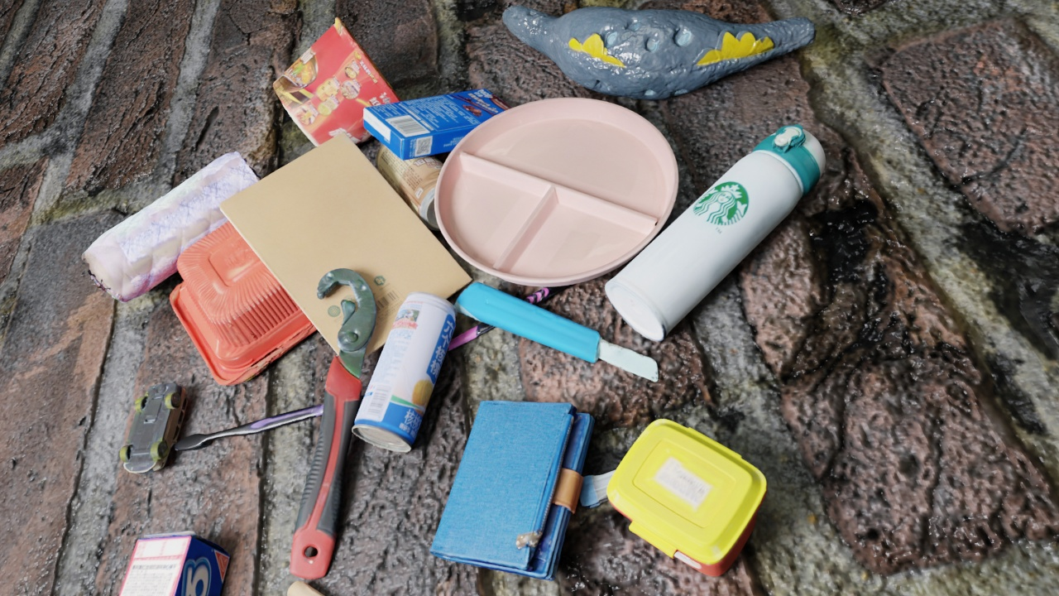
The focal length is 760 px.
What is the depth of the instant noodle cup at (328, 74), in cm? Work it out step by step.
Edges: (303, 53), (368, 137)
True span ≈ 12.4 cm
Apparent span = sqrt((368 - 303)^2 + (137 - 53)^2) = 106 px
Distance = focal length * true span / apparent span = 760 * 12.4 / 106 = 88.9 cm
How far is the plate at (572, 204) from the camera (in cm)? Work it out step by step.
Edges: (435, 191), (678, 191)
True span ≈ 22.9 cm
Apparent span = 678 - 435 = 243 px
Distance = focal length * true span / apparent span = 760 * 22.9 / 243 = 71.6 cm
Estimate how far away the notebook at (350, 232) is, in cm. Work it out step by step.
Edges: (257, 182), (385, 341)
True span ≈ 19.8 cm
Apparent span = sqrt((385 - 257)^2 + (341 - 182)^2) = 204 px
Distance = focal length * true span / apparent span = 760 * 19.8 / 204 = 73.8 cm
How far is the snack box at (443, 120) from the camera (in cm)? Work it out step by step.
Edges: (365, 129), (508, 106)
True span ≈ 15.6 cm
Apparent span = sqrt((508 - 365)^2 + (129 - 106)^2) = 145 px
Distance = focal length * true span / apparent span = 760 * 15.6 / 145 = 81.8 cm
